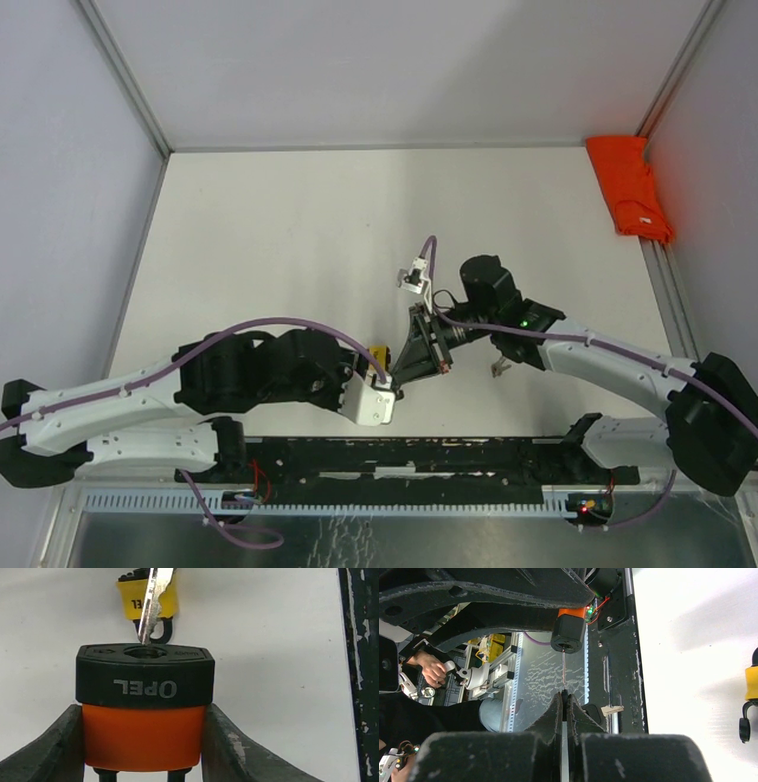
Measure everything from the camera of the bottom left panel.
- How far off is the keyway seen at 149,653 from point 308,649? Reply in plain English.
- I get 20.1 cm.
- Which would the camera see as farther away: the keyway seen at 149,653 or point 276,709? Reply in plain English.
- Point 276,709 is more distant.
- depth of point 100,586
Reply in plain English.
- It's roughly 36.3 cm from the lens.
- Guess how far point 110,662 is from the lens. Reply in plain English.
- It's roughly 12.3 cm from the lens.
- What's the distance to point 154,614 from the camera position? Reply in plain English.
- Depth: 14.1 cm.
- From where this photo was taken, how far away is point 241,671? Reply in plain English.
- I'd say 33.5 cm.
